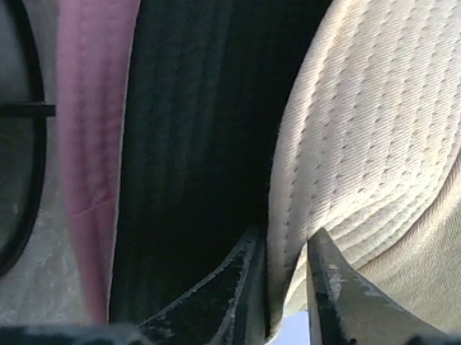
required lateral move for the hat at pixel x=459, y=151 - right
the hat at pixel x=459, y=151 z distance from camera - 0.191 m
